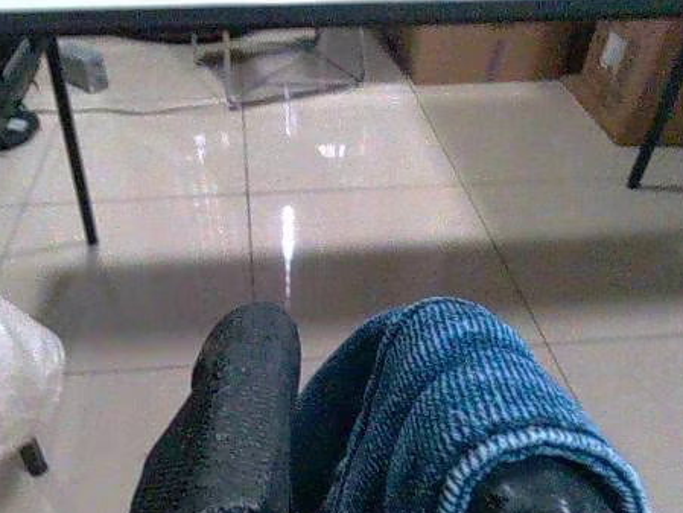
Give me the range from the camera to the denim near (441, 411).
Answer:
approx. 6.7 centimetres
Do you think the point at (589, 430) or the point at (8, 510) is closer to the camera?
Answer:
the point at (589, 430)
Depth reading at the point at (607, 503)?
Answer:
approx. 6.3 centimetres
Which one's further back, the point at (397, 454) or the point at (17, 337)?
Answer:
the point at (17, 337)
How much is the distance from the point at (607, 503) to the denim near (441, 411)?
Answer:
approx. 1.8 centimetres
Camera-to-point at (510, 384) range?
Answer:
approx. 6.9 centimetres
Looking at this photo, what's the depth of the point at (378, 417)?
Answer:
approx. 8.0 centimetres
